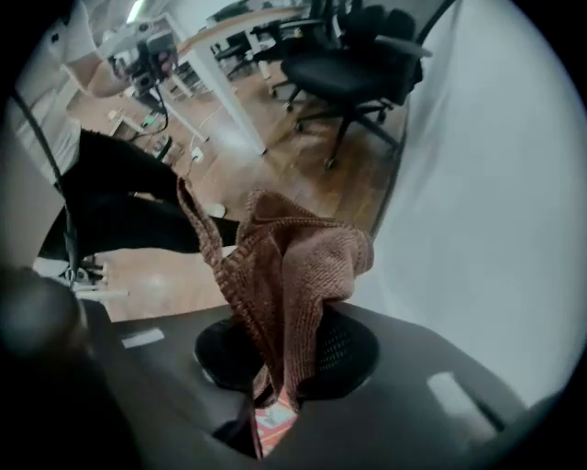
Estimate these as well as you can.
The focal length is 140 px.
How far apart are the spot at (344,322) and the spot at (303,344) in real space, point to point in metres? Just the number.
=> 0.031
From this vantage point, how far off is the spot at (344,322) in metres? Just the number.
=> 0.065
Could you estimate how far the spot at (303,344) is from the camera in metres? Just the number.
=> 0.072
